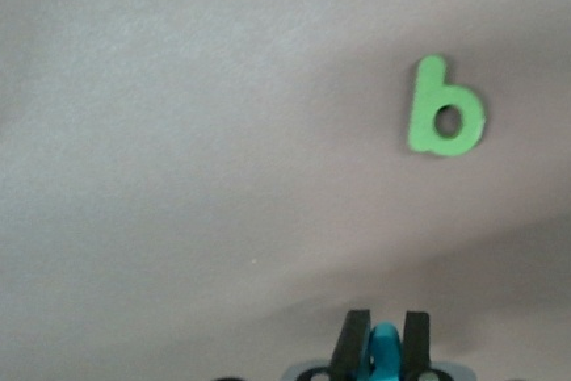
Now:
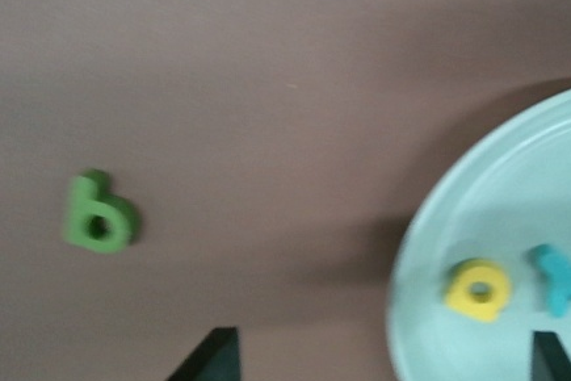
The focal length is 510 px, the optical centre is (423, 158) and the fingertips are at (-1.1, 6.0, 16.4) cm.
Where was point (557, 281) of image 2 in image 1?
out of view
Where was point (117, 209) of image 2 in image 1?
[468, 92]
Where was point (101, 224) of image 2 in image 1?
[450, 117]
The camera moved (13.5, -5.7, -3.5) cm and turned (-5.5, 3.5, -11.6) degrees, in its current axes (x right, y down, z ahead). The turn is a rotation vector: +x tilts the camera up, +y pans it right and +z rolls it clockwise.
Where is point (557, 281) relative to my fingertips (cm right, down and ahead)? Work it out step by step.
In image 1: out of view, so can't triangulate
Estimated depth ≈ 21.6 cm
Right of the camera = (x - centre x) · depth / focal length = (557 - 423) · 21.6 / 510 = 5.7 cm
Down from the camera = (y - centre y) · depth / focal length = (281 - 158) · 21.6 / 510 = 5.2 cm
Offset = (right, down, depth) - fingertips = (5.7, 5.2, 21.6) - (-1.1, 6.0, 16.4) = (6.8, -0.8, 5.2) cm
Between the fingers? no
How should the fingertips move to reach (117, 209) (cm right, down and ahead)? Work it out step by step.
In image 1: (468, 92)
Lens distortion: small
With the camera's turn undone = (468, 92) rotated by (5.5, -3.5, 11.6) degrees = (455, 50)
Parallax in x = 455 - 117 = 338 px
Pixels from centre = 455 - 423 = 32 px
Depth = (focal length · move right - pixels from centre · move ahead) / parallax = (510 · 13.5 - 32 · (-3.5)) / 338 = (6885 - (-112)) / 338 = 6997 / 338 = 20.7 cm
Right of the camera ≈ -12.6 cm
Down from the camera ≈ 2.1 cm
Offset = (right, down, depth) - fingertips = (-12.6, 2.1, 20.7) - (-1.1, 6.0, 16.4) = (-11.5, -3.9, 4.3) cm
Between the fingers? no
